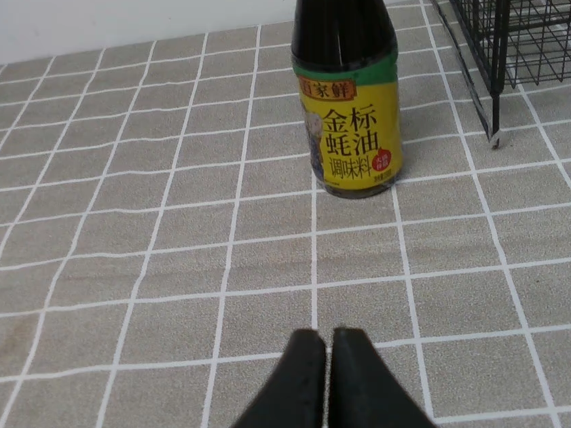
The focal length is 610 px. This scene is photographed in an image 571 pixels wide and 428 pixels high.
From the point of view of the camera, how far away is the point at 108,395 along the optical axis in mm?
289

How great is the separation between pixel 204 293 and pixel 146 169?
0.13 meters

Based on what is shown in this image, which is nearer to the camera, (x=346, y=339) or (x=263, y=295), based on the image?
(x=346, y=339)

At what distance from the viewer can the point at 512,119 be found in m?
0.39

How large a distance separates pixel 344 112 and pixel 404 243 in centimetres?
7.7

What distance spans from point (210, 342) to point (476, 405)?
0.13m

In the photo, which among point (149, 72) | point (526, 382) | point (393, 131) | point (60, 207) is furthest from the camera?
point (149, 72)

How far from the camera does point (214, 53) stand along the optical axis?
21.31 inches

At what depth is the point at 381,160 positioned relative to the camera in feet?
1.14

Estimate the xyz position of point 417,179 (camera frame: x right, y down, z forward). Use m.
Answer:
(0.080, -0.021, 0.365)

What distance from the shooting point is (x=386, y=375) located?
0.09m

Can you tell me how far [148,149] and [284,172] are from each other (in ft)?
0.36

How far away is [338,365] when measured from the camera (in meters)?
0.10

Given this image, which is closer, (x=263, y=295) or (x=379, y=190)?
(x=263, y=295)

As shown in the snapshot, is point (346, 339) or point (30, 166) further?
point (30, 166)

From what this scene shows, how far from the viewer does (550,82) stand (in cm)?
41.9

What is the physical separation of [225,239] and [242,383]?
0.10 m

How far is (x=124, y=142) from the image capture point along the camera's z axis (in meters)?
0.46

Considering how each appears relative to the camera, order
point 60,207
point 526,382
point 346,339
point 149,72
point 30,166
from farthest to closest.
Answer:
1. point 149,72
2. point 30,166
3. point 60,207
4. point 526,382
5. point 346,339

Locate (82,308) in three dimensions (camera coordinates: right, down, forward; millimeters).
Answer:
(-108, 51, 334)

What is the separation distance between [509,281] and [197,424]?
162 mm

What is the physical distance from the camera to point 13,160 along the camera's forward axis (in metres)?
0.46

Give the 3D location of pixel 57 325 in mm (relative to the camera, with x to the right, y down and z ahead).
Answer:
(-119, 59, 328)
